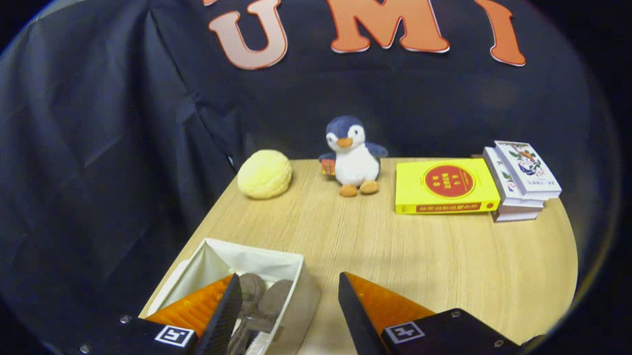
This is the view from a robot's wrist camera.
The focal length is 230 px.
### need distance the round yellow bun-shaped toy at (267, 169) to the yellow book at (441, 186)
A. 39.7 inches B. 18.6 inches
B

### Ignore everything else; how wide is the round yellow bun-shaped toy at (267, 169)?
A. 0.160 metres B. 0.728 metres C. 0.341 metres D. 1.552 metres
A

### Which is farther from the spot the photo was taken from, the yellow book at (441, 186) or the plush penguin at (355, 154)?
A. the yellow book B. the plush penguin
B

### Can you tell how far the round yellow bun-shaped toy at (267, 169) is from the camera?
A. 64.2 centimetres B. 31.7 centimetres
A

